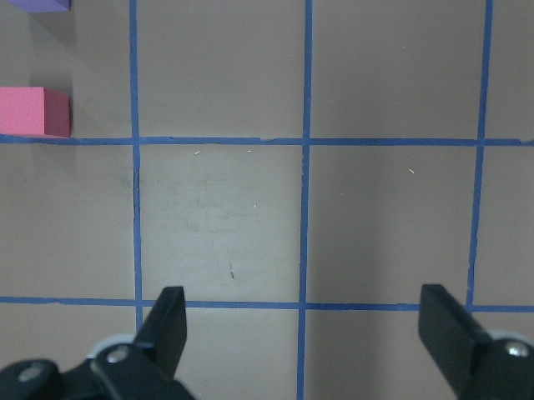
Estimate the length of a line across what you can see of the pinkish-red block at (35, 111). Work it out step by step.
True size ~ 6.0 cm
Opposite edges: (35, 87), (35, 135)
Apparent size = 135 - 87 = 48 px
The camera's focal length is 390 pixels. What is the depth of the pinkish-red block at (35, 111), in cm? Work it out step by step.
Distance from the camera = focal length * true size / apparent size = 390 * 6.0 / 48 = 48.8 cm
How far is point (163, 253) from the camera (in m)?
0.561
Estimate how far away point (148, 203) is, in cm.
55.4
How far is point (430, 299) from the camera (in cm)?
13.4
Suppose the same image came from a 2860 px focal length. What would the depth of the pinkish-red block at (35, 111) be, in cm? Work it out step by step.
Distance from the camera = focal length * true size / apparent size = 2860 * 6.0 / 48 = 357.5 cm
